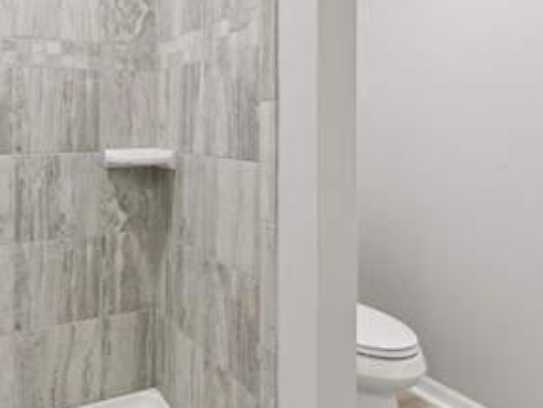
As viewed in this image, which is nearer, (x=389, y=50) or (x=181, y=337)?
(x=181, y=337)

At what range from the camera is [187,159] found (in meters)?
1.57

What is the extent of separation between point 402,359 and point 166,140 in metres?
1.13

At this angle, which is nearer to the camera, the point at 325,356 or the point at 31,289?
the point at 325,356

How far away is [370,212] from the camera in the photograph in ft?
8.97

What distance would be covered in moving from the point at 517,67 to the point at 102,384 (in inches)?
76.8

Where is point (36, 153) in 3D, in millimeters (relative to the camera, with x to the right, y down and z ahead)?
(-793, -162, 1534)

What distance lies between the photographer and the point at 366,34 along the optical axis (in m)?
2.66

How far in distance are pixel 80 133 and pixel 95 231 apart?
353mm

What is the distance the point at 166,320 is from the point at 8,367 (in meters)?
0.54

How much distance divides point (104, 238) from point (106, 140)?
35 centimetres

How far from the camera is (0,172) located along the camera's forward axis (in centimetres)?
147

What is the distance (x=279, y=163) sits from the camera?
3.78 ft

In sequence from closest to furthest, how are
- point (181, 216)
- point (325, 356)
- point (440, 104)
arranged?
point (325, 356)
point (181, 216)
point (440, 104)

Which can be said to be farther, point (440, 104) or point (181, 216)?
point (440, 104)

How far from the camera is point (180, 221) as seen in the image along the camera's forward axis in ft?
5.44

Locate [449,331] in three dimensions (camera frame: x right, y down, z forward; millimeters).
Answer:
(727, 521, 2442)

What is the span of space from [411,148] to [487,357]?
2.98ft

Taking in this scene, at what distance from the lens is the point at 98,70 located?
1.61 meters

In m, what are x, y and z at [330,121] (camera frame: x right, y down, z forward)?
(0.11, -0.17, 1.05)

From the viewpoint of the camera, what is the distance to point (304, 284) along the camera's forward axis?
1118mm

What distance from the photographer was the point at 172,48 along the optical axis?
161 cm

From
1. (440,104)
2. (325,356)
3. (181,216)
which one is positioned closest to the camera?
(325,356)
